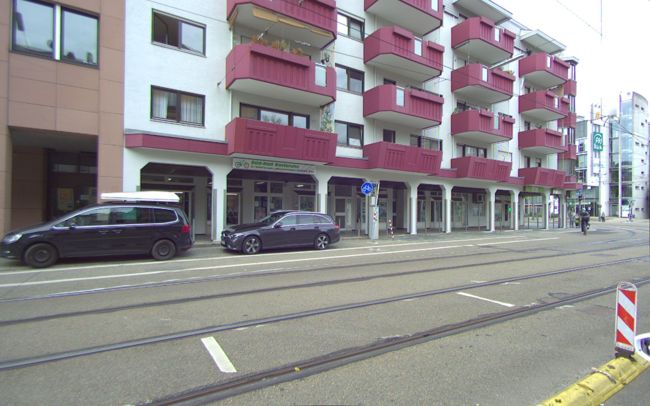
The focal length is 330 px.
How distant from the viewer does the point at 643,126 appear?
2970 inches

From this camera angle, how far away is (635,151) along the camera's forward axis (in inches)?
2740

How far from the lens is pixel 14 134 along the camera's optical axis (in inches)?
459

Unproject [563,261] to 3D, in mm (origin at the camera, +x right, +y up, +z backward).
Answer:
(6791, -1535, -9583)

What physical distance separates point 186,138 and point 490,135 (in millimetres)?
19429

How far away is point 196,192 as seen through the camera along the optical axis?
17.1 m

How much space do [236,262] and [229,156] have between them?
613 centimetres

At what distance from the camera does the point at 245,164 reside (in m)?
14.2

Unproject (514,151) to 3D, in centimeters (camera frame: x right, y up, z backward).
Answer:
(1468, 408, -2621)

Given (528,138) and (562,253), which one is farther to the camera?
(528,138)

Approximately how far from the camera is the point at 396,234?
61.2 feet

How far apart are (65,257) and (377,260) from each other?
30.2 ft

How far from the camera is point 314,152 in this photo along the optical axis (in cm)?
1475

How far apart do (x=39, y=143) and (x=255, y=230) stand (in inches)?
390

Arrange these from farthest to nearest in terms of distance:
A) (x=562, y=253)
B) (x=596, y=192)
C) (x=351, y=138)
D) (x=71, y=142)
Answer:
(x=596, y=192) > (x=351, y=138) > (x=71, y=142) > (x=562, y=253)

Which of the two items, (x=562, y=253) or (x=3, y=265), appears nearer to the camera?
(x=3, y=265)

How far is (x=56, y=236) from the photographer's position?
894 cm

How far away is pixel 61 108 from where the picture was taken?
10894 millimetres

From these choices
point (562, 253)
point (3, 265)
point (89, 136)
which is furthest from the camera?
point (89, 136)

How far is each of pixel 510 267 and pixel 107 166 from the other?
1296 centimetres

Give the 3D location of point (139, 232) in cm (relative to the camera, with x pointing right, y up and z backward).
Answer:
(-560, -77, -994)

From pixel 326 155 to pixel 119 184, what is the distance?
8.19 metres

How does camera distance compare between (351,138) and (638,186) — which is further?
(638,186)
